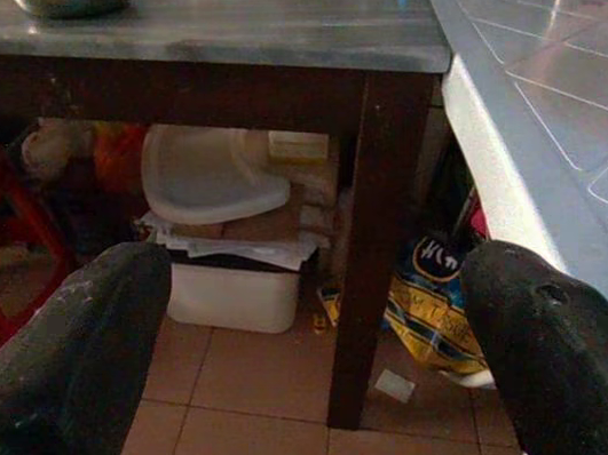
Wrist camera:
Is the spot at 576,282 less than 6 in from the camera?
yes
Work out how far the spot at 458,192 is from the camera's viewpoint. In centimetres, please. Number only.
88.3
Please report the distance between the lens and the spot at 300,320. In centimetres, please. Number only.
104.5
